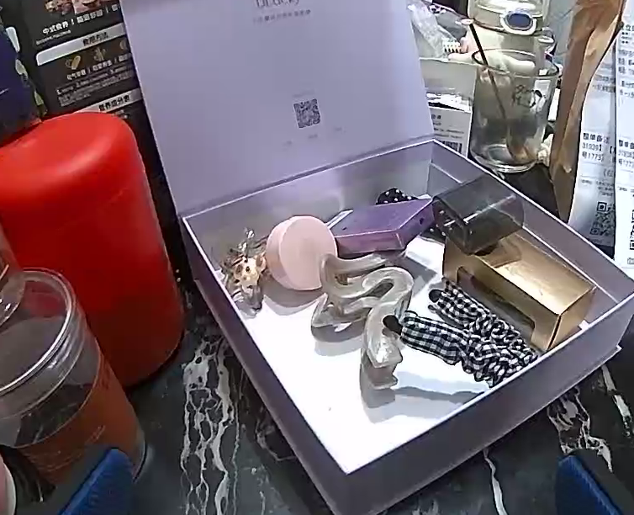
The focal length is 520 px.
How far is the gold rectangular box at x=525, y=282 from me, looking through this camera (centimetres)? Answer in a sentence. It's roughly 30.5 cm from the lens.
Is the red canister at x=80, y=236 farther from the camera than pixel x=160, y=391? Write 1 for yes and 0 for no. 0
Looking at this photo, what's the depth of pixel x=287, y=283 (centimetres)? Answer in a sentence. That's 34.1 cm.
Tell me how far into the scene the round pink case at x=300, y=252 sits, measured from the camera. Answer in centimetres. Answer in a sentence. It's roughly 34.3 cm from the lens.
For the lavender gift box at x=467, y=429 and the purple flat case at x=391, y=227, whose distance to the camera is larger? Answer in a sentence. I think the purple flat case.
Check which of pixel x=578, y=510 and the small gold trinket at x=245, y=269 is farther from the camera. Tell me briefly. The small gold trinket at x=245, y=269, by depth.
From this vantage point, how far off is the smoky translucent cube at x=479, y=216 (centimetres)? Tell me briefly. 30.7 cm, roughly.
Pixel x=290, y=190 is how far from the camera (centimetres)? Tell me briefly. 38.0 cm, roughly.
